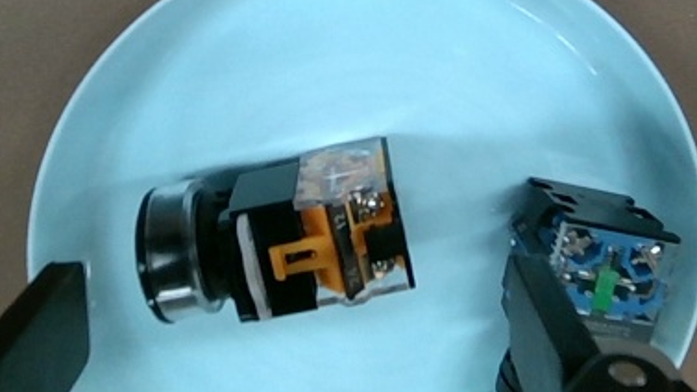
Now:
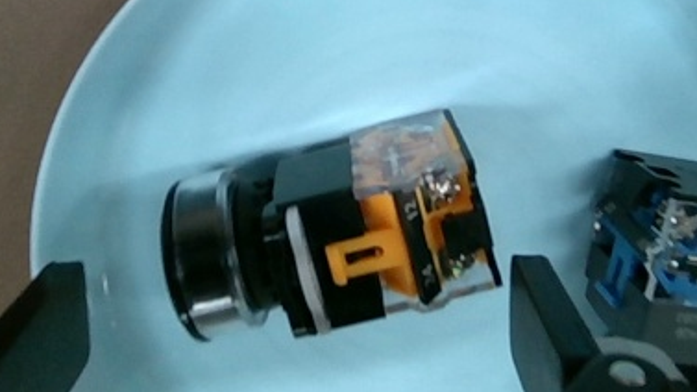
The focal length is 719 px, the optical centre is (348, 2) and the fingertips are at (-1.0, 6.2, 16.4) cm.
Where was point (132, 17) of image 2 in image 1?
[120, 51]
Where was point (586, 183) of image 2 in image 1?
[505, 206]
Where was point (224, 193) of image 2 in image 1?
[190, 200]
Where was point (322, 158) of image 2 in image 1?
[274, 174]
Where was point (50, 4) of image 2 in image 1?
[54, 34]
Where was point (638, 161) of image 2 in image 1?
[546, 189]
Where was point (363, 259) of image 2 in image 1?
[300, 260]
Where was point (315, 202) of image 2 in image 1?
[262, 211]
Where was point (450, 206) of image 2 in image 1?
[374, 219]
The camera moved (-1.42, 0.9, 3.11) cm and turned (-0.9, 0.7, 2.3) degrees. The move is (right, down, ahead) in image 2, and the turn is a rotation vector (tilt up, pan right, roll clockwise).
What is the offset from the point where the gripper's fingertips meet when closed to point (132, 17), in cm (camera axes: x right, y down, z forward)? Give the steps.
In image 1: (120, 51)
Lens distortion: small
With the camera's turn undone = (120, 51) rotated by (0.9, -0.7, -2.3) degrees = (112, 49)
Shift in y = 49 − 17 = 32 px
Pixels from centre = 49 − 2 = 47 px
Depth = (focal length × move down − pixels from centre × move ahead) ÷ shift = (719 × 0.9 − 47 × 3.11) ÷ 32 = (647.1 − 146.17) ÷ 32 = 500.93 ÷ 32 = 15.7 cm
Right of the camera = (x − centre x) × depth ÷ focal length = (132 − 348) × 15.7 ÷ 719 = -4.7 cm
Down from the camera = (y − centre y) × depth ÷ focal length = (17 − 2) × 15.7 ÷ 719 = 0.3 cm
From the fingertips = (right, down, depth) − fingertips = (-4.7, 0.3, 15.7) − (-1.0, 6.2, 16.4) = (-3.7, -5.9, -0.7) cm
Between the fingers? no
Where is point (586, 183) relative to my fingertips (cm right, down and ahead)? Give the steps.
In image 1: (505, 206)
Lens distortion: small
With the camera's turn undone = (505, 206) rotated by (0.9, -0.7, -2.3) degrees = (503, 187)
Shift in x = 503 − 586 = -83 px
Pixels from centre = 503 − 348 = 155 px
Depth = (focal length × move right − pixels from centre × move ahead) ÷ shift = (719 × (-1.42) − 155 × 3.11) ÷ (-83) = (-1020.98 − 482.05) ÷ (-83) = -1503.03 ÷ (-83) = 18.1 cm
Right of the camera = (x − centre x) × depth ÷ focal length = (586 − 348) × 18.1 ÷ 719 = 6.0 cm
Down from the camera = (y − centre y) × depth ÷ focal length = (183 − 2) × 18.1 ÷ 719 = 4.6 cm
From the fingertips = (right, down, depth) − fingertips = (6.0, 4.6, 18.1) − (-1.0, 6.2, 16.4) = (7.0, -1.6, 1.7) cm
Between the fingers? no
